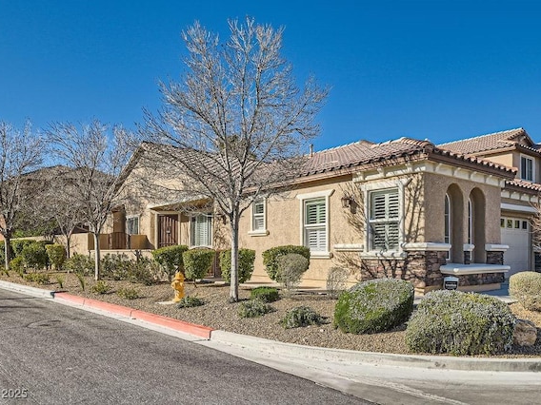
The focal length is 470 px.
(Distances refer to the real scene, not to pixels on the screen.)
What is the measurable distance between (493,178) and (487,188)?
461 mm

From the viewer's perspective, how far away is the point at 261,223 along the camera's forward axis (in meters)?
17.0

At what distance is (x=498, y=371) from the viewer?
6442 millimetres

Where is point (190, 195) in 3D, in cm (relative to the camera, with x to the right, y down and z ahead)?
(-201, -18, 1179)

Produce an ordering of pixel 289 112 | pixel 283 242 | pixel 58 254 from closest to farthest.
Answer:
pixel 289 112
pixel 283 242
pixel 58 254

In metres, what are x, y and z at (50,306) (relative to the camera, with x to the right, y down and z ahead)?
(-5.72, 2.72, 12.34)

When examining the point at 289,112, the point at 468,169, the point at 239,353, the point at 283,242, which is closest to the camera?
the point at 239,353

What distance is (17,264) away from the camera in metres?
19.8

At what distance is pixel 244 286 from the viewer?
14.4 m

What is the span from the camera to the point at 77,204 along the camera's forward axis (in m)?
16.2

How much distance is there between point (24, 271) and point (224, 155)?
1289 cm

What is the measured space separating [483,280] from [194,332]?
27.1 ft

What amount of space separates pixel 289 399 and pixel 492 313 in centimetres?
355

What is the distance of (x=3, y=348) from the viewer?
7559 millimetres

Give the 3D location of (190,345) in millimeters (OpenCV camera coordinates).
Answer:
(-1388, 2473, 8125)

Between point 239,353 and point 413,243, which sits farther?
point 413,243

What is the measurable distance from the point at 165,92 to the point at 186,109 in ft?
1.95

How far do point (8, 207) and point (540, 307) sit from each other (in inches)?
795

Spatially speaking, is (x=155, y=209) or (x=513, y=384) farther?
(x=155, y=209)

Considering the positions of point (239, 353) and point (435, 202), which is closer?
point (239, 353)

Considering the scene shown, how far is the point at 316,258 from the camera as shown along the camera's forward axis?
47.5 feet

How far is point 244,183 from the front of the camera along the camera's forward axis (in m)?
11.3

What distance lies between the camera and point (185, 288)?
1386 cm
